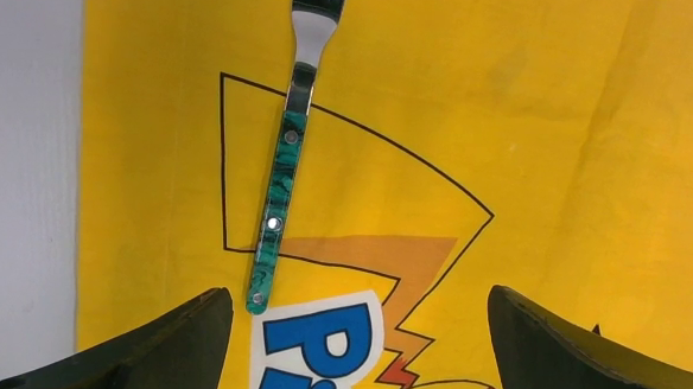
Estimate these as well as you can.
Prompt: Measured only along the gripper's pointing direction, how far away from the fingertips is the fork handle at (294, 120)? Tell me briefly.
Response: Approx. 108 millimetres.

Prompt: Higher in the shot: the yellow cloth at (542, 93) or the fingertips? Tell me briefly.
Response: The yellow cloth at (542, 93) is higher in the shot.

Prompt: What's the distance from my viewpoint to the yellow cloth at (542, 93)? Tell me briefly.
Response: 252 millimetres from the camera.

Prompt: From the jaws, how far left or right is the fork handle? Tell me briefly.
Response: Maybe 31 millimetres left.

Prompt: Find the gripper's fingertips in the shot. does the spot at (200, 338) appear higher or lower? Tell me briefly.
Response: In the shot, the spot at (200, 338) appears lower than the gripper's fingertips.

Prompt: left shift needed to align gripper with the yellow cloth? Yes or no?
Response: No.

